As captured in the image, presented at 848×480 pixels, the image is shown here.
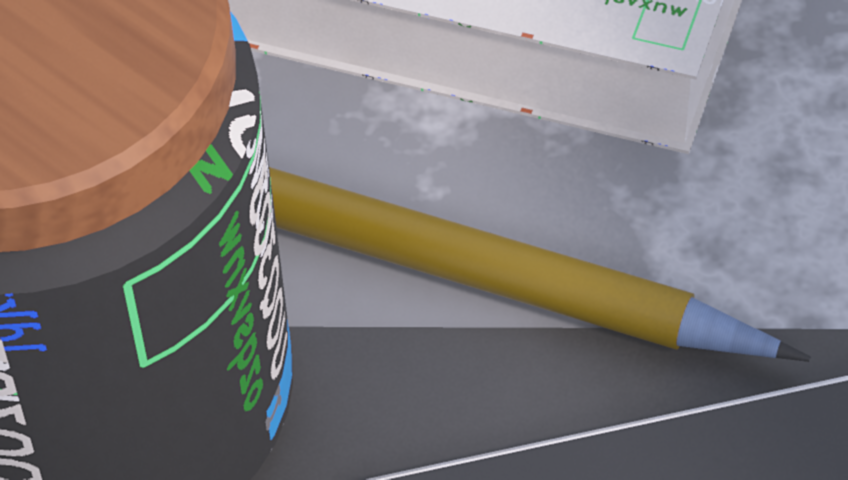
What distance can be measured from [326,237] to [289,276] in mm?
12

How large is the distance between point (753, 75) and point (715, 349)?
7.9cm

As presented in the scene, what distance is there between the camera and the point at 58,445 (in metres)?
0.422

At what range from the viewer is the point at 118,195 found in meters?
0.381

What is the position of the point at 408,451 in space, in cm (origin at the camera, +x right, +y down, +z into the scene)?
(-0.3, 4.2, 47.3)

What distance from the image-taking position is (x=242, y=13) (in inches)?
21.01

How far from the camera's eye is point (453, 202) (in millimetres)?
512

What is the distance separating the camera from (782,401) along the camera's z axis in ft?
1.535

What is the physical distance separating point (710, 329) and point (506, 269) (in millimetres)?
43

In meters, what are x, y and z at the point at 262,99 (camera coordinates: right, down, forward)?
(-0.036, -0.031, 0.531)

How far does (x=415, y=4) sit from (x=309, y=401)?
9.1 cm

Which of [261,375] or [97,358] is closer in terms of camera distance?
[97,358]

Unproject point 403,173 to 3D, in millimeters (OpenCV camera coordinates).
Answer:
(-4, -14, 517)

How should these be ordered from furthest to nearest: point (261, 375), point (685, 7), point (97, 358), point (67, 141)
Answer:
point (685, 7) > point (261, 375) > point (97, 358) > point (67, 141)

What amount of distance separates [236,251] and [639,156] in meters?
0.133

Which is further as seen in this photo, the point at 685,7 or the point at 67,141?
the point at 685,7

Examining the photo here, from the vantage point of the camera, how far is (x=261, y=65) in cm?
53.7

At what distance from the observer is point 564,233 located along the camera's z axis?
0.506 meters

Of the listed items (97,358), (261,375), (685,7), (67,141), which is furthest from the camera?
(685,7)

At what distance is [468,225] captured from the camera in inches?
19.99

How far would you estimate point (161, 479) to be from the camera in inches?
17.29

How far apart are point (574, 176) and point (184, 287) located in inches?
5.33

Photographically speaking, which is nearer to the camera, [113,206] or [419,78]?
[113,206]
